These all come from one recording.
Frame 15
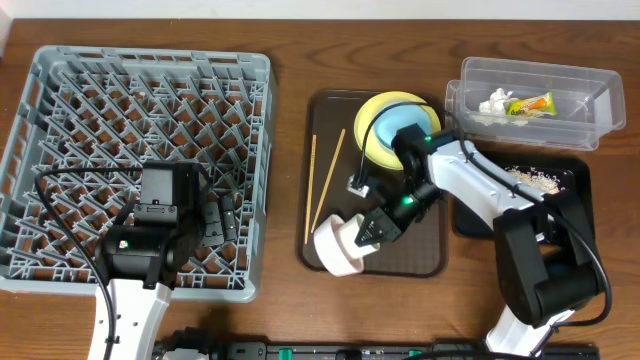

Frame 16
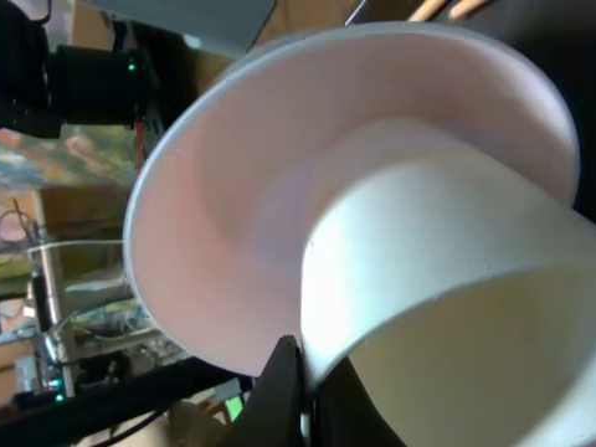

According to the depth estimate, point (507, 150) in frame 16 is 12.2 centimetres from the camera.
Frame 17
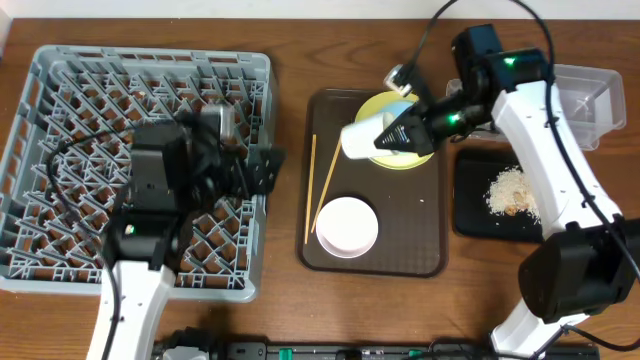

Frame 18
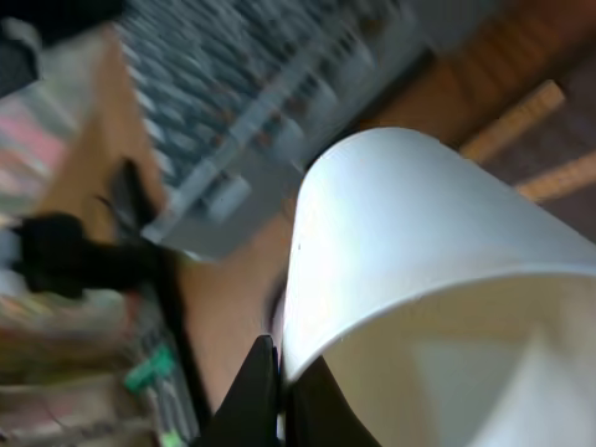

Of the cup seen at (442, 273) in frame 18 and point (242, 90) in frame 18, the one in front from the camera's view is the cup seen at (442, 273) in frame 18.
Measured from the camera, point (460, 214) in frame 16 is 8.7 centimetres away.
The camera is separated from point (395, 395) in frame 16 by 12.4 centimetres.
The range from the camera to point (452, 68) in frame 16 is 10.6 centimetres.
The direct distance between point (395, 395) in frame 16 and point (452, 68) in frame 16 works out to 9.7 centimetres.
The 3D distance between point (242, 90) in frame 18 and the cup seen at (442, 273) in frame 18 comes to 44.2 centimetres.
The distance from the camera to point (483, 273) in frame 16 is 7.1 centimetres.
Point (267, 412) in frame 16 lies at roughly 6.3 centimetres from the camera.
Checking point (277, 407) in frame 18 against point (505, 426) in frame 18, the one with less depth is point (277, 407) in frame 18.
